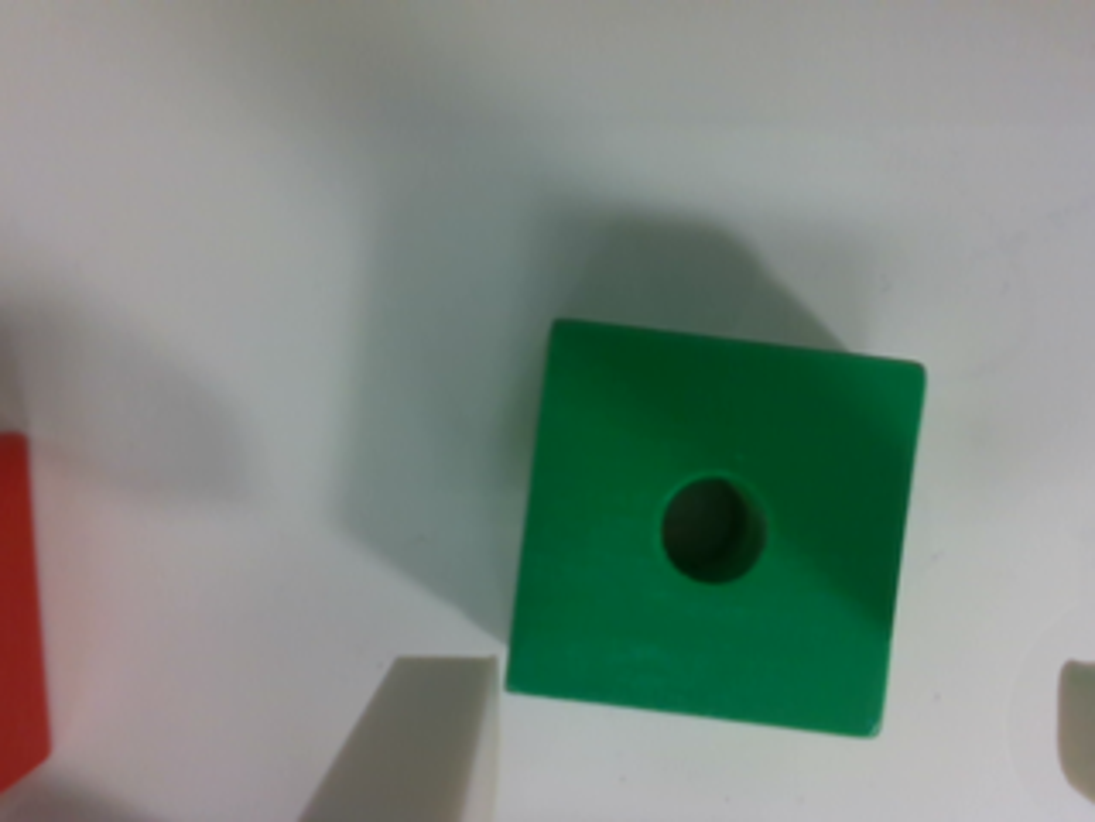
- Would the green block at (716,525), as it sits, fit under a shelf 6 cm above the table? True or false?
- true
